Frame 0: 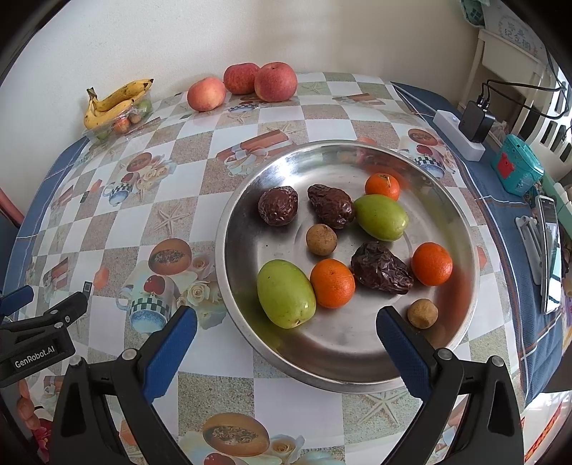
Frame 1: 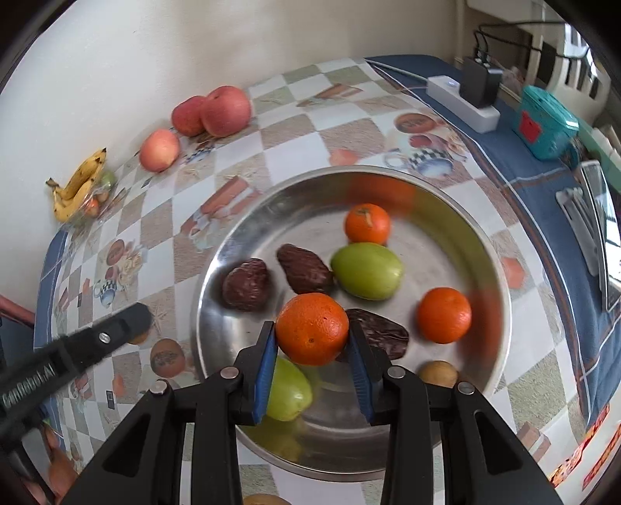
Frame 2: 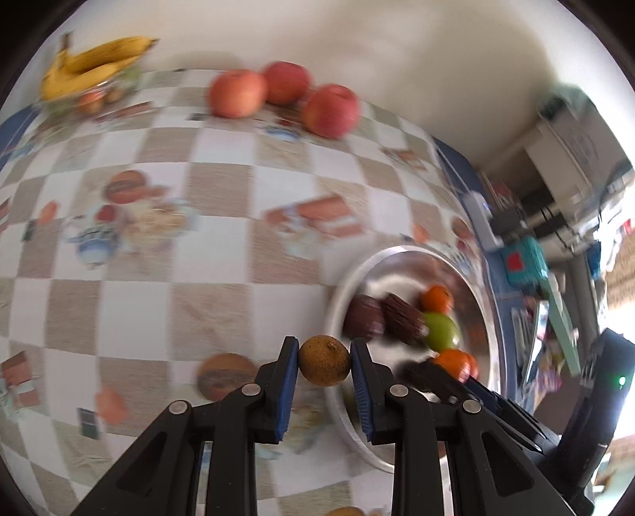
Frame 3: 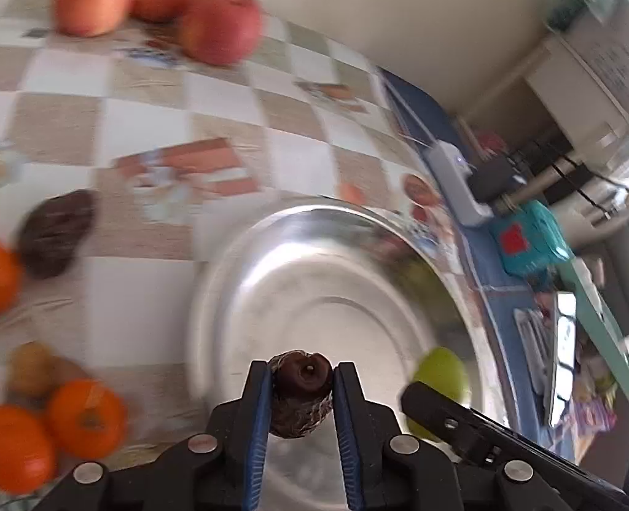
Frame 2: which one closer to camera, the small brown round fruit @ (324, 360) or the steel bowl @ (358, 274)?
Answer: small brown round fruit
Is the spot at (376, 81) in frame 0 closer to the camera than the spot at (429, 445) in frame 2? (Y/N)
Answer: N
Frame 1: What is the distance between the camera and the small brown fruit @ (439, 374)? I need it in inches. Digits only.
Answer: 5.0
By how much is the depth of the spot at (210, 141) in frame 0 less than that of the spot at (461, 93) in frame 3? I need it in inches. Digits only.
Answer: 14.6
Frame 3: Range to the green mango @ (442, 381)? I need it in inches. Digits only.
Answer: 7.6
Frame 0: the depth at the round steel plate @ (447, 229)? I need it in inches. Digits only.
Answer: 7.0
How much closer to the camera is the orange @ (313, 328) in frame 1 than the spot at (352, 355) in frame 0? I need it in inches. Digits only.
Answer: 1.8
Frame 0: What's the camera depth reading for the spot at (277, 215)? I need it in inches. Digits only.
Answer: 7.4
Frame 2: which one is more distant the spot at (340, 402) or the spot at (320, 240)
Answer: spot at (320, 240)
